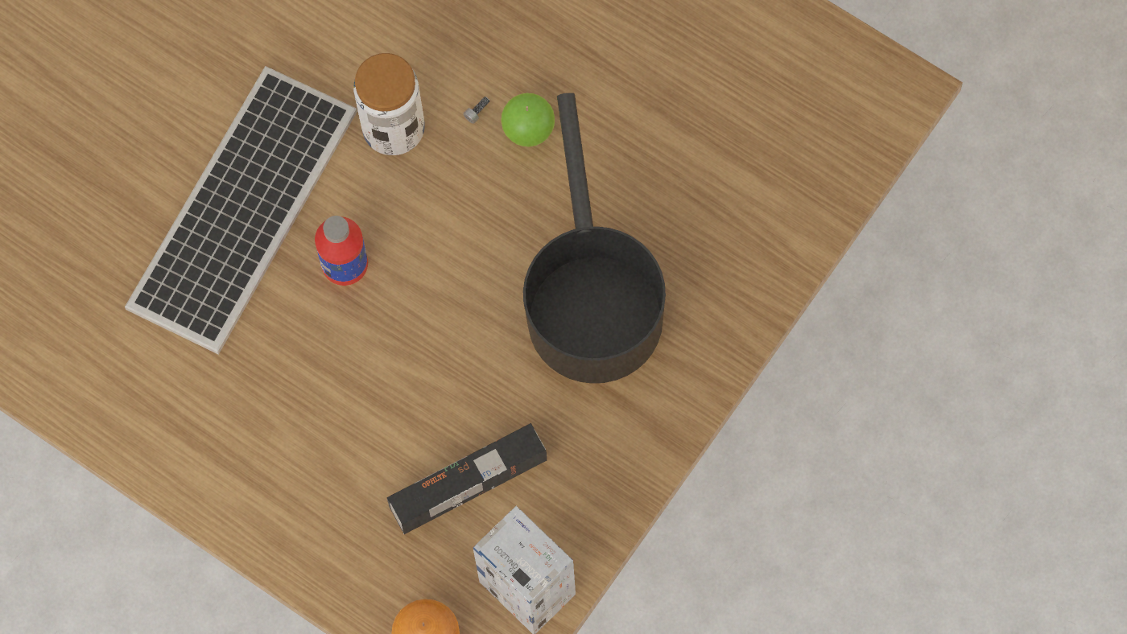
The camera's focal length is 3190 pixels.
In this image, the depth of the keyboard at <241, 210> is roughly 3.92 m.
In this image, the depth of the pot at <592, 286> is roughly 3.89 m.
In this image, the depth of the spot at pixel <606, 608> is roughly 4.70 m.
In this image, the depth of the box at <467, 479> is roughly 3.78 m.
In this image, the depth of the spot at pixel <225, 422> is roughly 3.85 m.
